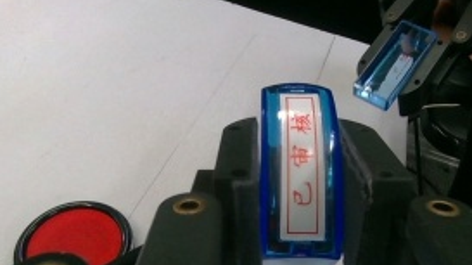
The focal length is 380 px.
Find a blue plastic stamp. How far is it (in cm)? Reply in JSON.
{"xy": [381, 84], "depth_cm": 20.5}
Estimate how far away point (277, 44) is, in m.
0.453
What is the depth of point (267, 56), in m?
0.433
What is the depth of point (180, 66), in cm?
39.2
